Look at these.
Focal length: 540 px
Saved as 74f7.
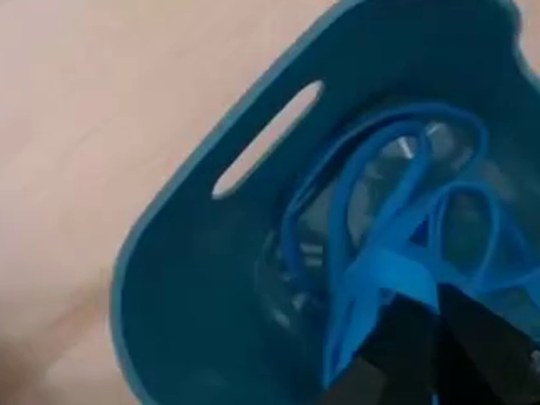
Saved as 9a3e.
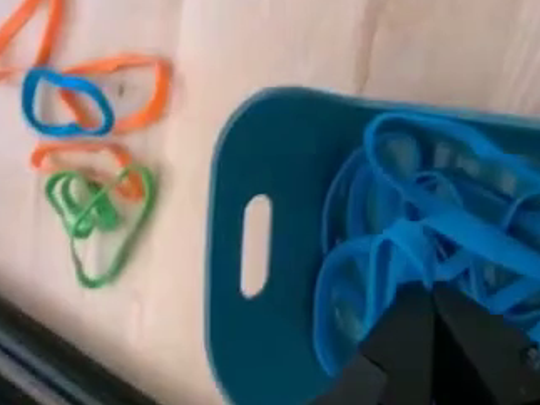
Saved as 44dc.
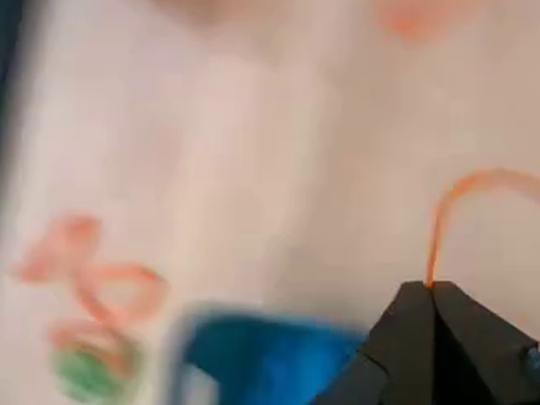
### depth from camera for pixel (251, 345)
approximately 274 mm

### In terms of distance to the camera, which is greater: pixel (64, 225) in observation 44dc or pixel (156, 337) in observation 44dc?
pixel (64, 225) in observation 44dc

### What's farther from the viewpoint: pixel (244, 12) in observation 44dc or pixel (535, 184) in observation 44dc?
pixel (244, 12) in observation 44dc

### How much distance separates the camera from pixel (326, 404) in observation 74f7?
approximately 59 mm

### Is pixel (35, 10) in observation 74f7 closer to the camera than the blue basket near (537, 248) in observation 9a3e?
no

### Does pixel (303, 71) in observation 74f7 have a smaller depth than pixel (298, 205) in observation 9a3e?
yes

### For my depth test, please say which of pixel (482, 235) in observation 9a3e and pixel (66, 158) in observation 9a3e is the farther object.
pixel (66, 158) in observation 9a3e

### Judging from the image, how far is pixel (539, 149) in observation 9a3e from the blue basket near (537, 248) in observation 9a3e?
approximately 31 mm

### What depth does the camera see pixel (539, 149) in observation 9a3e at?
approximately 145 mm

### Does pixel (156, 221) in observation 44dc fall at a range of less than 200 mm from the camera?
no

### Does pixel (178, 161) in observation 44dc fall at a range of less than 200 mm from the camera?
no

